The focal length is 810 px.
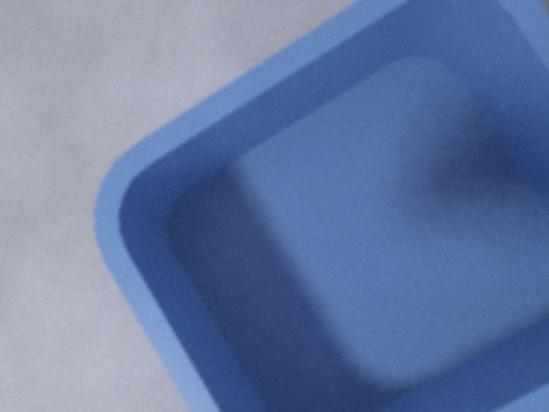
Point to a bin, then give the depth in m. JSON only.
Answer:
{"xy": [396, 245], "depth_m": 0.272}

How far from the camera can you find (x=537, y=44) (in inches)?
8.04

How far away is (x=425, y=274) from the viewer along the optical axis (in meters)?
0.27

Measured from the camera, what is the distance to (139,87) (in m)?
0.28

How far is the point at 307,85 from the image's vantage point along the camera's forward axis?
232mm

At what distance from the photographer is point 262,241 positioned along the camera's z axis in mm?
274
